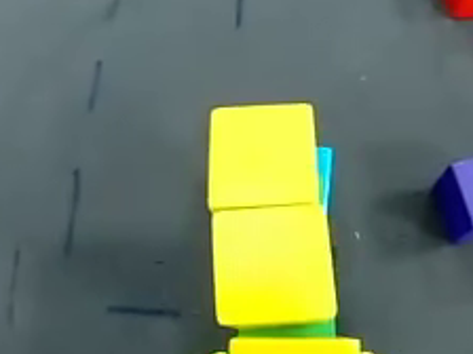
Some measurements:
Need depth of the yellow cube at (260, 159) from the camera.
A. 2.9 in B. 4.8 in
B
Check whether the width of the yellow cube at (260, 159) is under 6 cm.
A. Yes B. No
A
